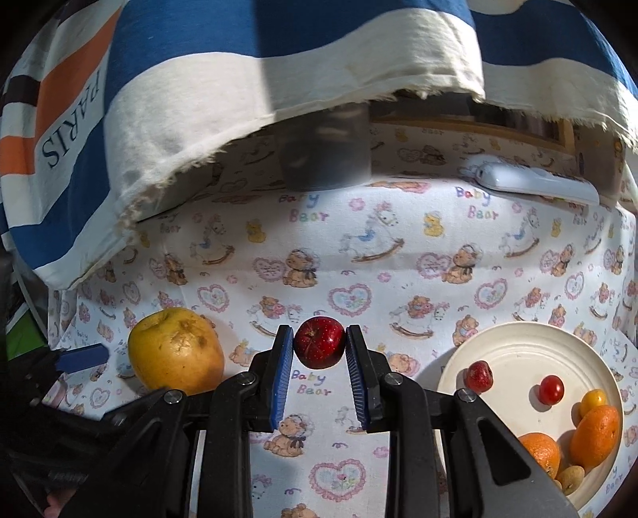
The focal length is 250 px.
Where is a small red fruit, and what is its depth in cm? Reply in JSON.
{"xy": [319, 338], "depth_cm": 11.2}
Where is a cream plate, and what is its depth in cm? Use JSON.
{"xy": [521, 353], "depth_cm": 15.9}
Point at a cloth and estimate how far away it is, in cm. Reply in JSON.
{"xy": [184, 87], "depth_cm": 6.3}
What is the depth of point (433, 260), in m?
0.174
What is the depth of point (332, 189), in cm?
17.1
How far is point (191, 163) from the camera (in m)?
0.075
